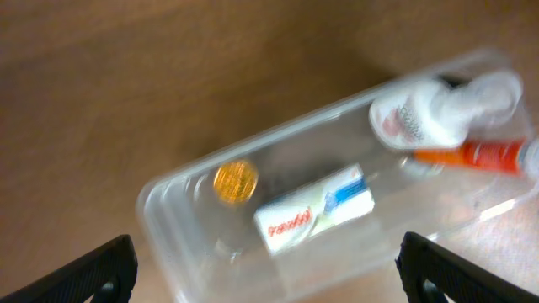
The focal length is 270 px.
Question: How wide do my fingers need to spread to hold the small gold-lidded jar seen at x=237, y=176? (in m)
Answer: about 0.04 metres

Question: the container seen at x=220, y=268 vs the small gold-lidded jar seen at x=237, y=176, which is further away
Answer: the container

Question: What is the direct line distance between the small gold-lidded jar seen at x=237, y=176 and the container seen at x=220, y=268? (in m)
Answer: about 0.13 metres

